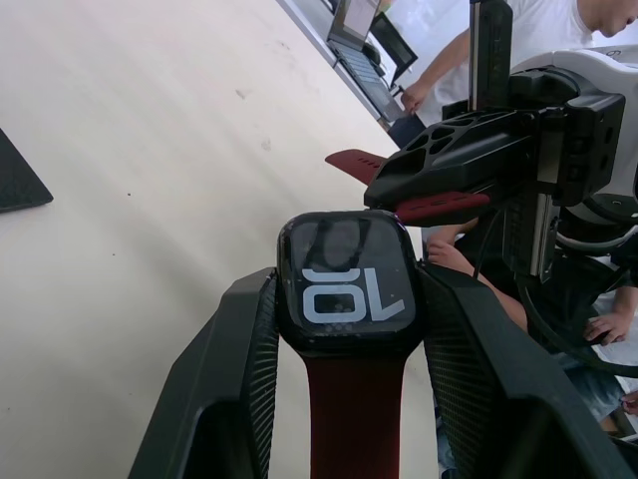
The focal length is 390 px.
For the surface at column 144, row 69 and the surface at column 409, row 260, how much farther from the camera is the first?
158 millimetres.
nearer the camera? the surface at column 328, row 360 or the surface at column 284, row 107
The surface at column 328, row 360.
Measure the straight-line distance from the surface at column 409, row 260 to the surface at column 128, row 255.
124 millimetres.
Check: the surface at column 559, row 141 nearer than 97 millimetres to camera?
Nope.
